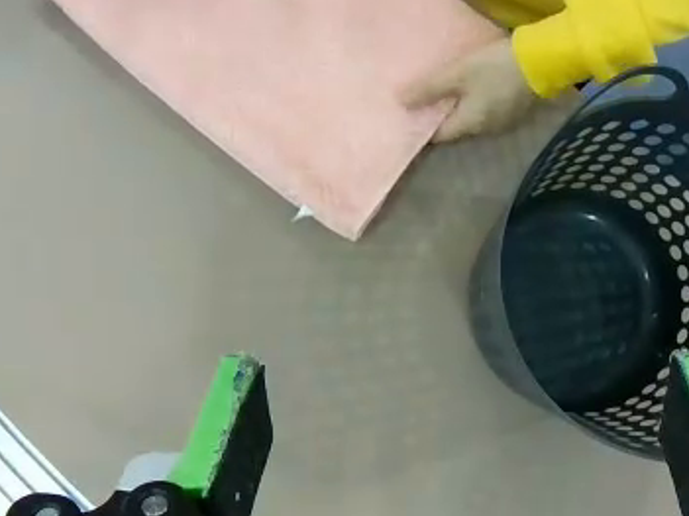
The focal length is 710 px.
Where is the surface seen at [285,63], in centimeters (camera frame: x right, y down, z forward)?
(-5.5, -17.2, 62.0)

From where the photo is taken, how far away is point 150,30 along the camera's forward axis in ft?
2.032

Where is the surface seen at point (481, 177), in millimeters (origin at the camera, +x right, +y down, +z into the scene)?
(127, -74, 646)

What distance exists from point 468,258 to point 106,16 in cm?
40.6

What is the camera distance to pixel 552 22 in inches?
20.45

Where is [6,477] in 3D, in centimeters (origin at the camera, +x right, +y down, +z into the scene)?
(-38.2, 24.9, 71.4)

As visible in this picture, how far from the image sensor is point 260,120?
611 millimetres

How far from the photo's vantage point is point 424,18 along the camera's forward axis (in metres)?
0.644

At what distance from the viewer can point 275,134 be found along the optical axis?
1.999 ft

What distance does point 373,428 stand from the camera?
0.609 metres

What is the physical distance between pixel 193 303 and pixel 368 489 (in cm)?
22.1

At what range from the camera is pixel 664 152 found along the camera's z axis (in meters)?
0.504

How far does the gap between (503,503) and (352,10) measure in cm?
47.3

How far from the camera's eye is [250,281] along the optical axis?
2.033ft

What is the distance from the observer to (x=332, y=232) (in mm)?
630

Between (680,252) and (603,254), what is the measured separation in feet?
0.253

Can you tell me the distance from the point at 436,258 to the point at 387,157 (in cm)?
10.0

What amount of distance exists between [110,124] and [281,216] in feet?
0.601
